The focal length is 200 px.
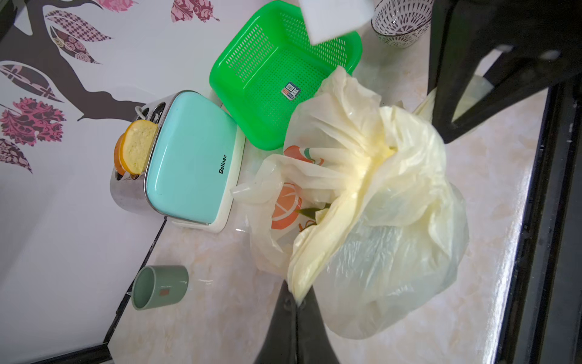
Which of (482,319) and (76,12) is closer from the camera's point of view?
(482,319)

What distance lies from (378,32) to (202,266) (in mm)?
594

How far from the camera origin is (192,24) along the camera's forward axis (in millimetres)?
575

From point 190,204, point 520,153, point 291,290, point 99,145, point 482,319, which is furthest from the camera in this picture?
point 99,145

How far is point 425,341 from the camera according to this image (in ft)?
0.869

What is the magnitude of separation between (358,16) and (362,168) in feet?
0.209

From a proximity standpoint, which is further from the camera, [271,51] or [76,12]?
[271,51]

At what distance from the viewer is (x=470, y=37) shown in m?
0.094

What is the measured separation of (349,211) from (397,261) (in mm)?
43

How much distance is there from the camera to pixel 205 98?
443 mm

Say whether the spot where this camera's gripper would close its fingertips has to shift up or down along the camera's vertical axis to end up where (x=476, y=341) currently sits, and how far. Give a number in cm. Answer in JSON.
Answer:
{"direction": "down", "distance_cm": 13.8}

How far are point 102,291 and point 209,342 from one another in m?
0.377

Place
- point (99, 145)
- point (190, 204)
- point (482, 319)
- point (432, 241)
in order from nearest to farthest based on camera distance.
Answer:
point (432, 241) → point (482, 319) → point (190, 204) → point (99, 145)

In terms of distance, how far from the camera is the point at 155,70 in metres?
0.533

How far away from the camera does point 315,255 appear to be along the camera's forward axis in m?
0.088

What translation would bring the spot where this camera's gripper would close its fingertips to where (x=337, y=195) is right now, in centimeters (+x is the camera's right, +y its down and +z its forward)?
(2.2, -4.1, 0.4)

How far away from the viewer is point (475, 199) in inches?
11.31

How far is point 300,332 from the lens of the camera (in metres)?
0.064

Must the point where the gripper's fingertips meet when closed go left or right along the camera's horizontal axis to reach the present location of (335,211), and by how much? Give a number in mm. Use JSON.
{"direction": "right", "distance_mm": 19}

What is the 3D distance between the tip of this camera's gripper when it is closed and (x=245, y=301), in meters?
0.366

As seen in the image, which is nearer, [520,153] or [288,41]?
[520,153]

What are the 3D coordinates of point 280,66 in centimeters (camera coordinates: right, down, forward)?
(-3.6, -28.2, 57.0)

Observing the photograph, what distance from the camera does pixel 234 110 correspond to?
1.494 feet

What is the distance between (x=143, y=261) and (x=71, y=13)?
1.908 feet

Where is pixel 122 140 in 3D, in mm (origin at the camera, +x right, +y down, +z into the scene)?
(-311, -57, 369)

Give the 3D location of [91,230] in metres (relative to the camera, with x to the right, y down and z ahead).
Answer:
(-0.498, 0.129, 0.502)

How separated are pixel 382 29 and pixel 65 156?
2.365ft
